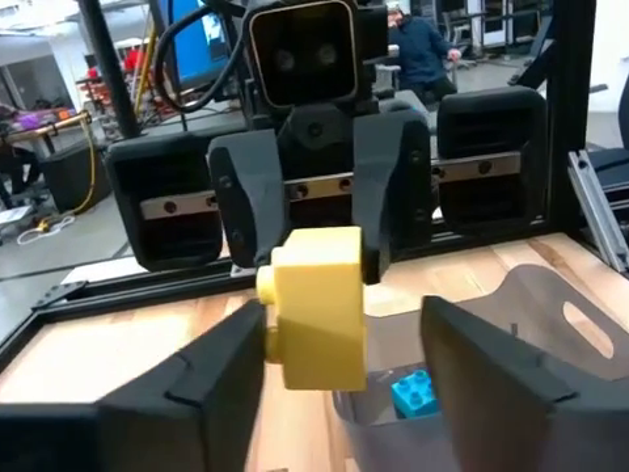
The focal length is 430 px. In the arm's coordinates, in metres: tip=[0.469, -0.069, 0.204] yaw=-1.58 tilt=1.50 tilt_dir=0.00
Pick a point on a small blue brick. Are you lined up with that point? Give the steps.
Small blue brick: at (414, 401)
Spot straight below the gripper: (348, 313)
Error right in the picture ≈ 0.035 m
Error up in the picture ≈ 0.153 m, ignoring height (the point only appears below the landing spot because of the viewpoint)
Picture right, in the arm's axes = (cos(yaw), sin(yaw)) = (cos(-1.58), sin(-1.58)) = (-0.009, -1.000)
Picture up, in the arm's axes = (-sin(yaw), cos(yaw)) = (1.000, -0.009)
Move = error right * picture right + error up * picture up = 0.035 * (-0.009, -1.000) + 0.153 * (1.000, -0.009) = (0.153, -0.036) m
Goal = tip + move = (0.469, -0.069) + (0.153, -0.036) = (0.622, -0.105) m
Distance to move = sqrt(0.153^2 + (-0.036)^2) = 0.157 m
Lined up (within 0.02 m)? 0.157 >= 0.02, so no
